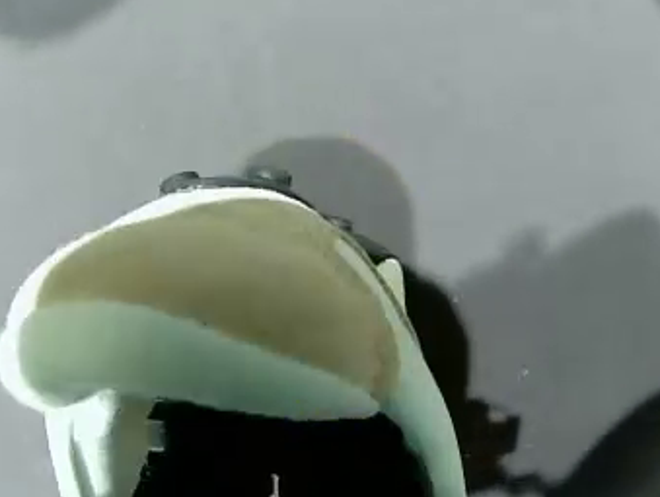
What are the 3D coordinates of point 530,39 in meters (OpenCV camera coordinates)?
(0.096, -0.093, 0.158)

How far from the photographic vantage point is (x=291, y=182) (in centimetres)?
15.2

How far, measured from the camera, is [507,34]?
158mm

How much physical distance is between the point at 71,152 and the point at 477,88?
0.589ft

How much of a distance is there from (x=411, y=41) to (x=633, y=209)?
0.420ft

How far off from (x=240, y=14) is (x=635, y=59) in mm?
207

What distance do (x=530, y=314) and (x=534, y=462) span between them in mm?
66

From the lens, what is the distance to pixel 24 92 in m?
0.16

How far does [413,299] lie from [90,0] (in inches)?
8.39

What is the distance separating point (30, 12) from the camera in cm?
16.0

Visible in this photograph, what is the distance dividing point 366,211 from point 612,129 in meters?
0.13

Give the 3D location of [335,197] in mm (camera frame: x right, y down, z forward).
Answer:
(2, -19, 152)

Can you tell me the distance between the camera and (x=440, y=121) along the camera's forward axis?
0.507ft

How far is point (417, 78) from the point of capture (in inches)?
6.15

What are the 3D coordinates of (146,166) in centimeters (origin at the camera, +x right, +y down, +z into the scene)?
(-7.4, -3.2, 15.3)

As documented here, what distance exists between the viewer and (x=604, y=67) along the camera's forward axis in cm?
15.8

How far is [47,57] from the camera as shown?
0.515 ft

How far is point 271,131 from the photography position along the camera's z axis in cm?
15.4
